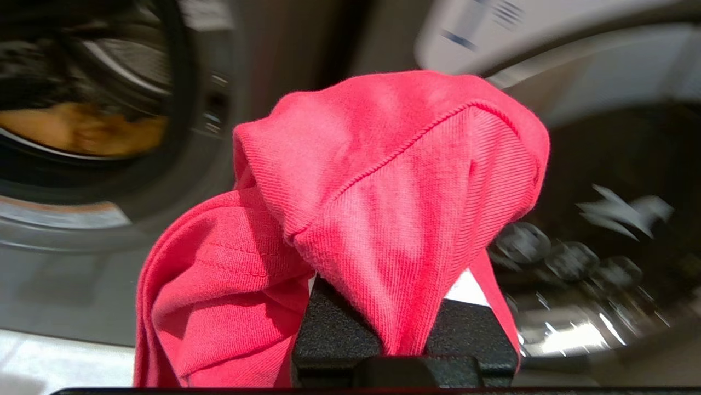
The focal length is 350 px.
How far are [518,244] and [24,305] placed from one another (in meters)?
0.786

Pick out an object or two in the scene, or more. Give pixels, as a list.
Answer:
- bright red garment (383,186)

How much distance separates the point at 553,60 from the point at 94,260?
24.63 inches

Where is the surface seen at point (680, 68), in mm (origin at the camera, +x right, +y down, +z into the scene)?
(271, -109, 290)

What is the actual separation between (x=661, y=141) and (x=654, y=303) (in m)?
0.293

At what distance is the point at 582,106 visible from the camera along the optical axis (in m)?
0.315

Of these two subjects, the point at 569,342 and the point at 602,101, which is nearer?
the point at 602,101

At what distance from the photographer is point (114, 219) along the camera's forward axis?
1.649 ft

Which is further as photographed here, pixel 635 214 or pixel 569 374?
pixel 569 374

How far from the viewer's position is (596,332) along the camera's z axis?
0.545 m

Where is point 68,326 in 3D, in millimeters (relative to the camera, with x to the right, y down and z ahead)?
(-519, 230, 634)

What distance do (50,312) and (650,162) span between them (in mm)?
896

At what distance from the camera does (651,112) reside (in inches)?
12.52

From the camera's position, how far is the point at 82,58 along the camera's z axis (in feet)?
2.616

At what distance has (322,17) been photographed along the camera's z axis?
33.6 centimetres

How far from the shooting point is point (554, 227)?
41.2 centimetres

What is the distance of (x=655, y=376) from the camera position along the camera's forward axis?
2.127 ft

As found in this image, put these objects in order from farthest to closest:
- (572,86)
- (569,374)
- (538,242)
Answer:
(569,374), (538,242), (572,86)
